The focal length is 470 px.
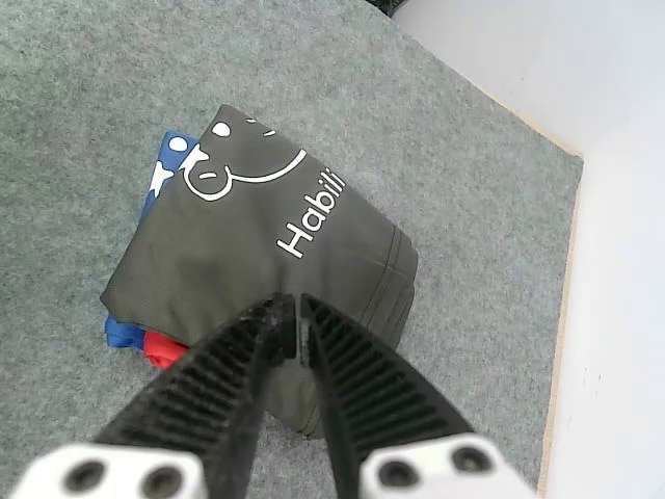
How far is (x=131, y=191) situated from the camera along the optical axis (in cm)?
31.2

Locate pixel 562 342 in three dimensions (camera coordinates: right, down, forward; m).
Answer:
(0.244, 0.102, 0.490)

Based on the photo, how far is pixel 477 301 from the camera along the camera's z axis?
444mm

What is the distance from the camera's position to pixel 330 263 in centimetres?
31.3

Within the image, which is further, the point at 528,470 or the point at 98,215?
the point at 528,470

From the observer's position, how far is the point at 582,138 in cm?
55.3

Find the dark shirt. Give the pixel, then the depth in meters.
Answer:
(271, 261), 0.295 meters

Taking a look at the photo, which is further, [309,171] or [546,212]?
[546,212]

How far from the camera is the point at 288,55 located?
0.38 m

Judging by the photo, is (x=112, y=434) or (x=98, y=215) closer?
(x=112, y=434)

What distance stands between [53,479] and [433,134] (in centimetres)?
42.2

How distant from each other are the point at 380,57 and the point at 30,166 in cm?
29.2

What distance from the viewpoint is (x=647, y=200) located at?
1.529ft

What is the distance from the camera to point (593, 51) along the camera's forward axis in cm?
57.8

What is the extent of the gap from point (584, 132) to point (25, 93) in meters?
0.55

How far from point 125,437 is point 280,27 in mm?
364

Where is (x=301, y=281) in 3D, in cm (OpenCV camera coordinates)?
(-1.6, 2.4, 30.3)

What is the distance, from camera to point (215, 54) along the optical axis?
1.157ft
